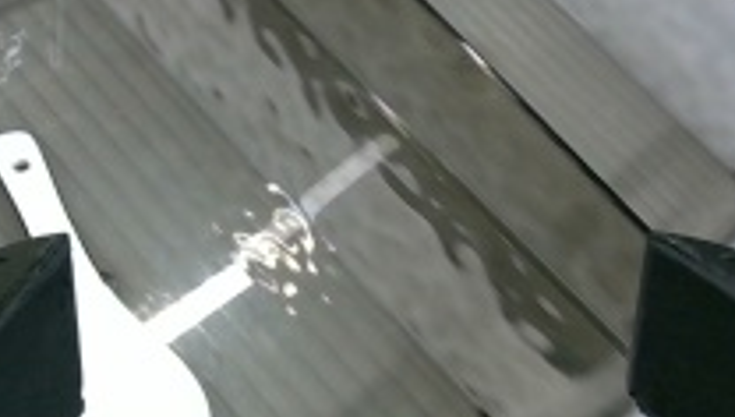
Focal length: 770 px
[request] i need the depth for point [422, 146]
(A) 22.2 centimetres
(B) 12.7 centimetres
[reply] A
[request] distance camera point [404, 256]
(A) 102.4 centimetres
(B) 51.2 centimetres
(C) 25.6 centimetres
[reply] C
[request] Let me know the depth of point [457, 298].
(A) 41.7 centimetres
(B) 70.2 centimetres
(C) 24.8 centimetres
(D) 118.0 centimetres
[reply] C
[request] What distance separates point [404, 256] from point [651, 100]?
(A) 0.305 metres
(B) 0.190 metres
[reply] B
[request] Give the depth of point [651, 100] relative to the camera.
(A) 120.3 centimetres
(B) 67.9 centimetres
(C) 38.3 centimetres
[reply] C
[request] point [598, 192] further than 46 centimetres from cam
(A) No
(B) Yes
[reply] A
